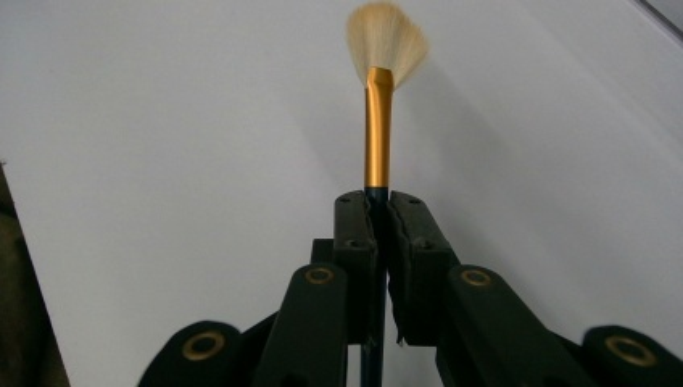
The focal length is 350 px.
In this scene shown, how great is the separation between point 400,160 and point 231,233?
82mm

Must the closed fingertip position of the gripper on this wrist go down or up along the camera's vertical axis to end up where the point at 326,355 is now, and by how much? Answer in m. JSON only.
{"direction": "down", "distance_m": 0.017}

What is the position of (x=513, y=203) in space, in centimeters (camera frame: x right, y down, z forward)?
(6.9, 0.4, 14.0)

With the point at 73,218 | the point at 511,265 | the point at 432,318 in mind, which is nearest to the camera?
the point at 432,318

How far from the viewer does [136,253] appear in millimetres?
163

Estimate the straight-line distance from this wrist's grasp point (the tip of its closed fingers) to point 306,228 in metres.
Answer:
0.05

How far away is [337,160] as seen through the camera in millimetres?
157

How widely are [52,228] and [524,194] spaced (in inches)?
8.79

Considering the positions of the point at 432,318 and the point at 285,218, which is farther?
the point at 285,218

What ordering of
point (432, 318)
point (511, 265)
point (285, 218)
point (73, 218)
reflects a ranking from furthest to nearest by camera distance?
point (73, 218) > point (285, 218) > point (511, 265) > point (432, 318)

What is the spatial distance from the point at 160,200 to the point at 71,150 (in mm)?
66

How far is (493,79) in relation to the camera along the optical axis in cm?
15.5

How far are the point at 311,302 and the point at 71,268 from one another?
165 millimetres

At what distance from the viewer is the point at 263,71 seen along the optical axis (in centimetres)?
17.7

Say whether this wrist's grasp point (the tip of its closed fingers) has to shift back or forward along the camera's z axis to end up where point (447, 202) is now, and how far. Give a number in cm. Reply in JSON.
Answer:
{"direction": "forward", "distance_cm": 3.2}

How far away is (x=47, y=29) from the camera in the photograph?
0.22m

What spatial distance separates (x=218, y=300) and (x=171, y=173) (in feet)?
0.22

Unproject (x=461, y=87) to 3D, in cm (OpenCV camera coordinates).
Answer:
(5.4, -4.7, 15.6)

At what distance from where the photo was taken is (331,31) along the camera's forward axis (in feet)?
0.58

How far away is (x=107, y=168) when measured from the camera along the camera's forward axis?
179 mm

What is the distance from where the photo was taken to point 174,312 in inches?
5.98

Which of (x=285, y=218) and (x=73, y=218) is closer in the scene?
(x=285, y=218)

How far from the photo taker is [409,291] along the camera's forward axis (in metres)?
0.07

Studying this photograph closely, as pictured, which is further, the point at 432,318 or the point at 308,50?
the point at 308,50

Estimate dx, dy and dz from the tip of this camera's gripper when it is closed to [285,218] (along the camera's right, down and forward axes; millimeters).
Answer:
(-33, 4, 42)

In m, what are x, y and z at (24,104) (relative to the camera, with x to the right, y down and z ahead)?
(-0.184, -0.052, 0.202)

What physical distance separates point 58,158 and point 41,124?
0.091ft
